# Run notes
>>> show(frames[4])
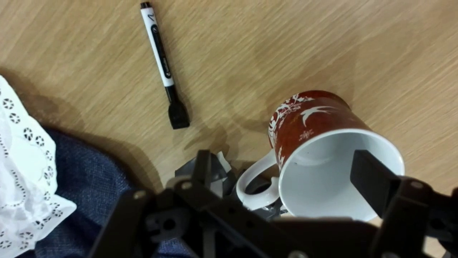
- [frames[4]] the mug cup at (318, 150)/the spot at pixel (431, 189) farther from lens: mug cup at (318, 150)
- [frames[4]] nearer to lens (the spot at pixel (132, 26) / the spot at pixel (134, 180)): spot at pixel (132, 26)
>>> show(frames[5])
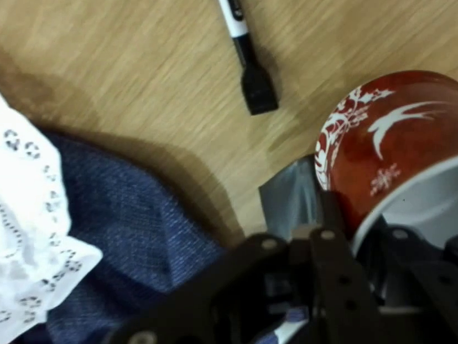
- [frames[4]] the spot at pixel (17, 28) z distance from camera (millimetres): 245
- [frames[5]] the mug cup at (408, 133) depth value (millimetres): 137
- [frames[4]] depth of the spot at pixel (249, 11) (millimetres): 235
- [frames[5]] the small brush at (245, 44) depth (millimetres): 222
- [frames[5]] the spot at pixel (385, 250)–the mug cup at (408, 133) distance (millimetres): 44
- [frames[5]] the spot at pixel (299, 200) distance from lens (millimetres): 219
